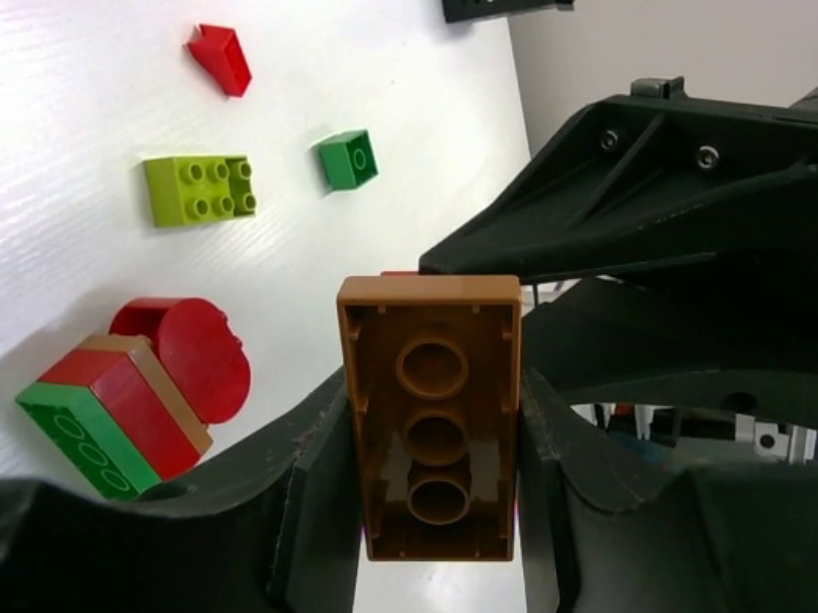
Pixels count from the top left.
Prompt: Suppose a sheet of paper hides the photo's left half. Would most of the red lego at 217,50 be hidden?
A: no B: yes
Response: B

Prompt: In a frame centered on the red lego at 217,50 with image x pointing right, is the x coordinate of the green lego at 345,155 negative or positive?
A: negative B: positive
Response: B

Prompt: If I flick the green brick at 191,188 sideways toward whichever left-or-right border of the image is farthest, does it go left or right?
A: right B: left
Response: A

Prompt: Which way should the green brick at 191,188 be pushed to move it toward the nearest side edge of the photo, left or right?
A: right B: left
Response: B

